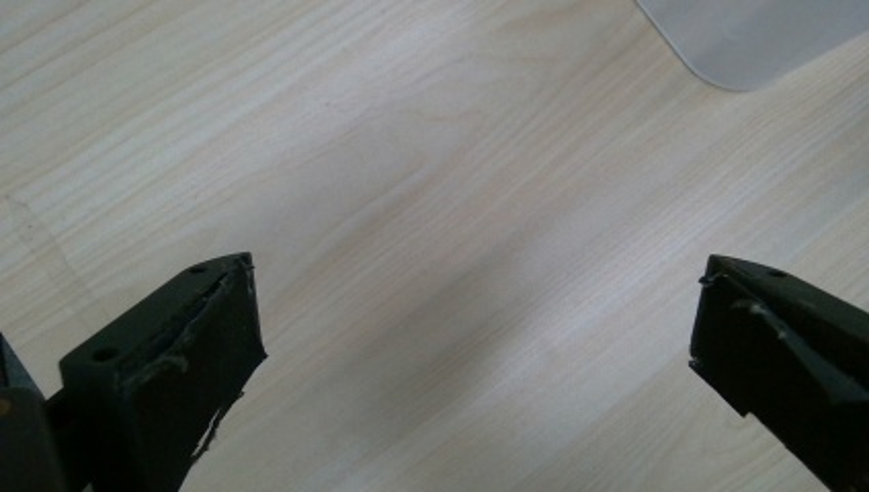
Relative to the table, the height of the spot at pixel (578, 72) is 0 millimeters.
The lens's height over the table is 180 millimeters.
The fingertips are 67 millimeters off the table.
